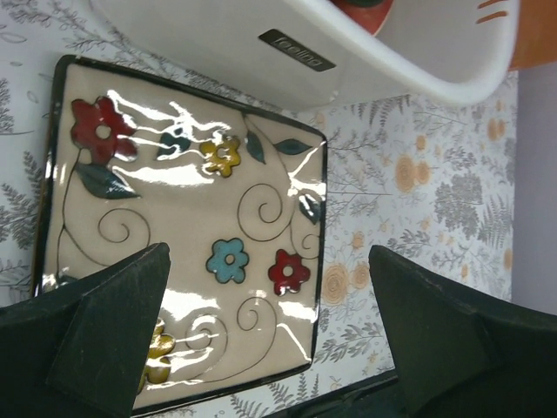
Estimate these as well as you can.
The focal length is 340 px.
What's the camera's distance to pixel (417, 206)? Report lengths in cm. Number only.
43.3
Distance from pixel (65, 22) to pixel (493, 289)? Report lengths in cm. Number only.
68.4
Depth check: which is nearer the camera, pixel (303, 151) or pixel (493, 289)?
pixel (303, 151)
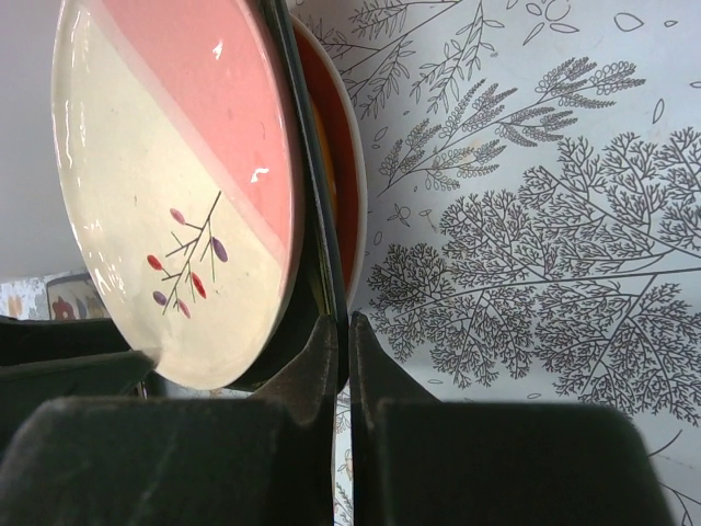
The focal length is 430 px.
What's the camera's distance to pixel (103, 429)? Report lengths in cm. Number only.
3.3
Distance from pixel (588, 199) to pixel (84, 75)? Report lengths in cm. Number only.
24.4
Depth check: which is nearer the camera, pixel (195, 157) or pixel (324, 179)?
pixel (324, 179)
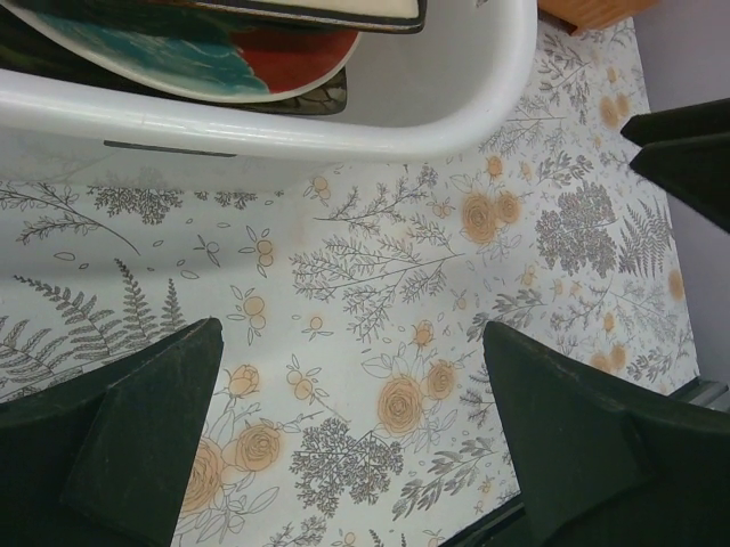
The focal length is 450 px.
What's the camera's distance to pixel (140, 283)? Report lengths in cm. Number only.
23.5
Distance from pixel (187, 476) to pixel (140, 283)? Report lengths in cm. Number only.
14.1
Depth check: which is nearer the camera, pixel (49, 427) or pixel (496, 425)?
pixel (49, 427)
